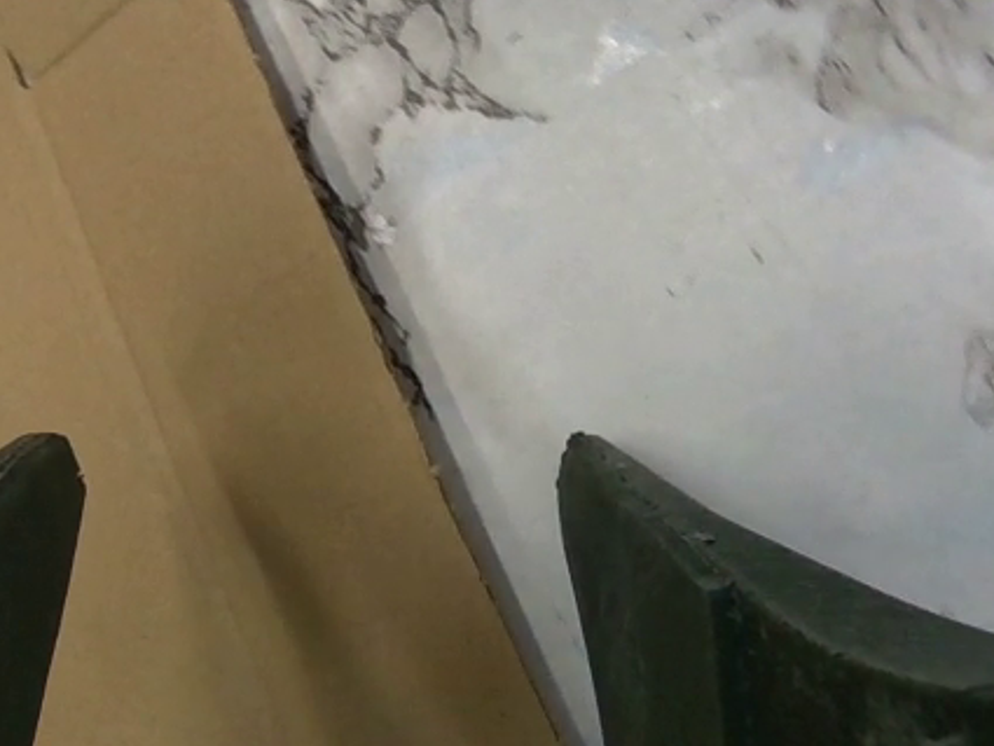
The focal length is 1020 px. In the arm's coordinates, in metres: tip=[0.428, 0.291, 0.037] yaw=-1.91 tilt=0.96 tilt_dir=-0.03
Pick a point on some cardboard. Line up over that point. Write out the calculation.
Cardboard: pixel (38, 256)
Spot straight below the gripper: (368, 443)
Gap right in the picture ≈ -0.068 m
Gap up in the picture ≈ 0.034 m
Picture right, in the arm's axes = (cos(yaw), sin(yaw)) = (cos(-1.91), sin(-1.91)) = (-0.333, -0.943)
Picture up, in the arm's axes = (-sin(yaw), cos(yaw)) = (0.943, -0.333)
Move = gap right × picture right + gap up × picture up = -0.068 × (-0.333, -0.943) + 0.034 × (0.943, -0.333) = (0.055, 0.053) m
New position = tip + move = (0.428, 0.291) + (0.055, 0.053) = (0.483, 0.344) m
Length of the move = √(0.055² + 0.053²) = 0.076 m
Already lined up (within 0.02 m)? 0.076 ≥ 0.02, so no
